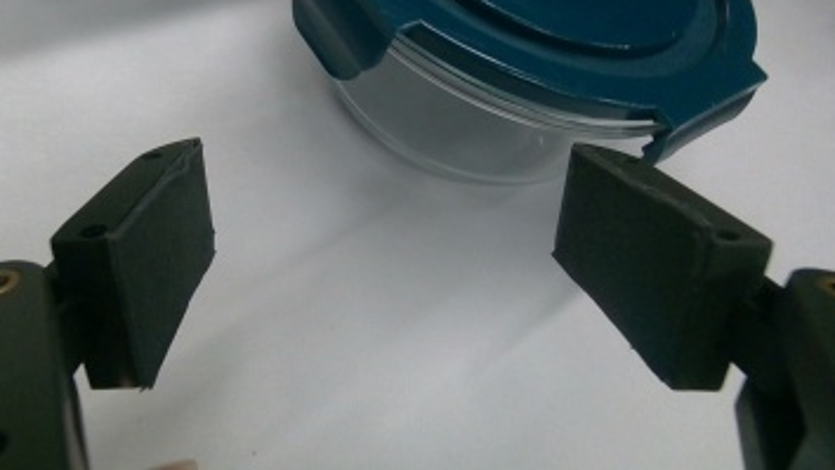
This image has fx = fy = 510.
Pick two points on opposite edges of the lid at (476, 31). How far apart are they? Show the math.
True size ~ 13.9 cm
Edges: (303, 31), (753, 31)
Apparent size = 753 - 303 = 450 px
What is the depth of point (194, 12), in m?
0.203
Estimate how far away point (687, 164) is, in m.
0.223
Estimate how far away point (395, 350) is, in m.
0.151
